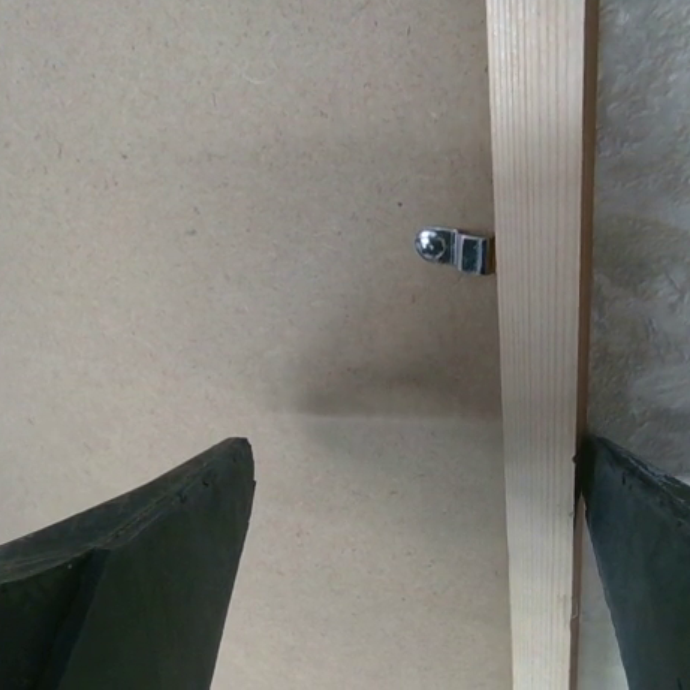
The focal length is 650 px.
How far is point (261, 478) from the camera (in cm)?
18.1
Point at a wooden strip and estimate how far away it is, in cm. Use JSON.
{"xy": [536, 2], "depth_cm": 10.5}
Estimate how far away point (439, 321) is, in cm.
14.5
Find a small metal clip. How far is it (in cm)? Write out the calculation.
Position in the image: (449, 247)
Opposite edges: (417, 243), (493, 257)
Apparent span = sqrt((493 - 417)^2 + (257 - 243)^2) = 77 px
Actual span: about 1.6 cm
Depth = focal length * actual span / apparent span = 650 * 1.6 / 77 = 13.5 cm
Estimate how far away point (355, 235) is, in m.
0.14
